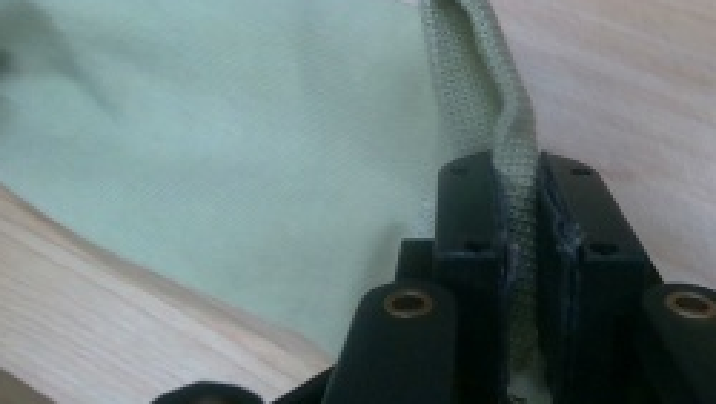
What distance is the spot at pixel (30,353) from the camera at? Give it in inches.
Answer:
6.5 in
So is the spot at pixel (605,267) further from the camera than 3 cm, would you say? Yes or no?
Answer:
Yes
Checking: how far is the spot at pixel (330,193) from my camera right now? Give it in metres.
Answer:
0.117 m
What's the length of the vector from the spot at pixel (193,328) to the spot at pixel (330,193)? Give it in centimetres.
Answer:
6.1 cm
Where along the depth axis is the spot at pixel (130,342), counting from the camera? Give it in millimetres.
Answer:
160 mm
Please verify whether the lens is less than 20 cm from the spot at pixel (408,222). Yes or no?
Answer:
Yes
